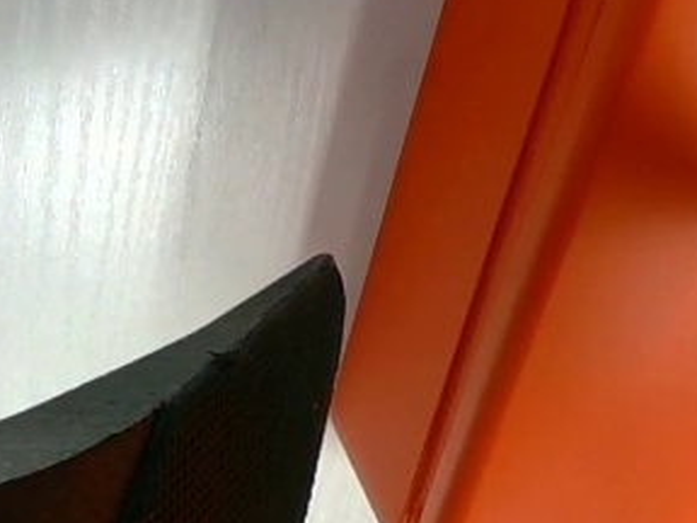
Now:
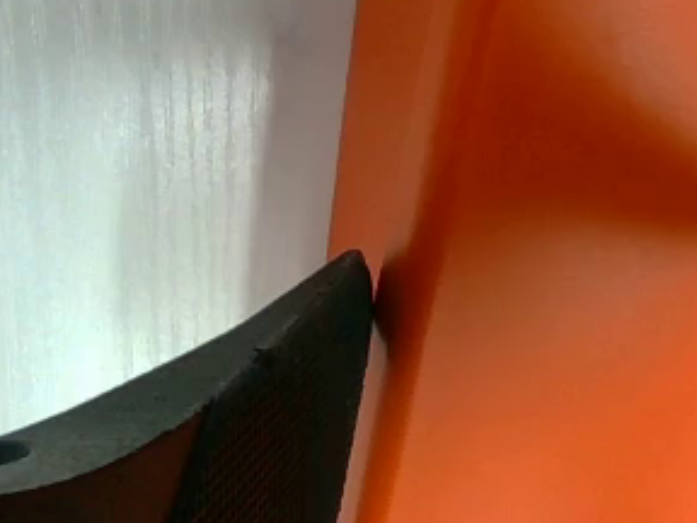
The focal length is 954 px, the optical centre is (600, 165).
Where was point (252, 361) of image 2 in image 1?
on the gripper
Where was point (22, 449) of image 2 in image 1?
on the gripper
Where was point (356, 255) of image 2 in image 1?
on the gripper
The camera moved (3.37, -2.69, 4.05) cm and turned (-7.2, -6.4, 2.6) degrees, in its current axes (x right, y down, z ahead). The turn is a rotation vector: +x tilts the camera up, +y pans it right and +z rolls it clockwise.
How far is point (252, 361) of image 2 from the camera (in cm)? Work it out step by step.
Match in image 1: it moves with the camera, so can't triangulate
Depth ~ 9.9 cm
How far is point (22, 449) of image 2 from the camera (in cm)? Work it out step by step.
Match in image 1: it moves with the camera, so can't triangulate
Depth ~ 7.7 cm
